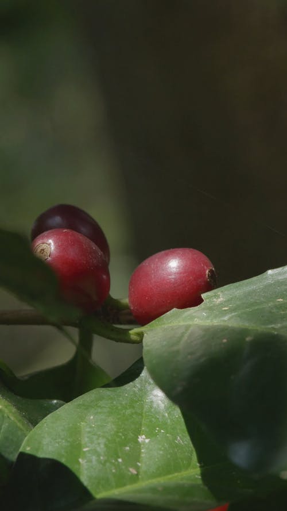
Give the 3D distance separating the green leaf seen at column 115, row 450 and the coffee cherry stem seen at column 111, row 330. Straight line: 0.029 m.
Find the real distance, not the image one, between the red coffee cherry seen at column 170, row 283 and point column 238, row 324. It comes to 0.024 m.
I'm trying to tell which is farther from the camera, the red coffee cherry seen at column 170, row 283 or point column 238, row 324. The red coffee cherry seen at column 170, row 283 is deeper.
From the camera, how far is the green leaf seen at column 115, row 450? The depth is 0.141 m.
